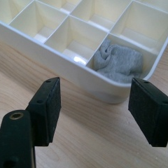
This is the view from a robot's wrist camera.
<question>Checking: how far is the point at (17, 29) from my camera right now? No need to be exact. Tell me briefly.</question>
<answer>The point at (17, 29) sits about 21 cm away.</answer>
<question>Checking: how far is the crumpled grey cloth seen at (118, 63) from my camera right now? No need to be exact. Tell me briefly.</question>
<answer>The crumpled grey cloth seen at (118, 63) sits about 18 cm away.</answer>
<question>Checking: how far is the point at (92, 54) from my camera right now? No need to be exact. Tell me briefly.</question>
<answer>The point at (92, 54) sits about 22 cm away.</answer>
<question>Checking: how far is the point at (155, 45) from my camera right now? No need to be exact. Tell me briefly.</question>
<answer>The point at (155, 45) sits about 22 cm away.</answer>
<question>Checking: how far is the point at (83, 73) from my camera right now? No need to be exact. Tell me briefly.</question>
<answer>The point at (83, 73) sits about 14 cm away.</answer>
<question>Checking: how far is the point at (91, 52) from my camera right now? No need to be exact. Tell me briefly.</question>
<answer>The point at (91, 52) sits about 22 cm away.</answer>
<question>What depth does the camera see the point at (71, 136) at? No need to be exact. Tell me briefly.</question>
<answer>It's about 18 cm away.</answer>
<question>distance from camera to the point at (155, 118)? No need to be exact. Tell me briefly.</question>
<answer>7 cm.</answer>
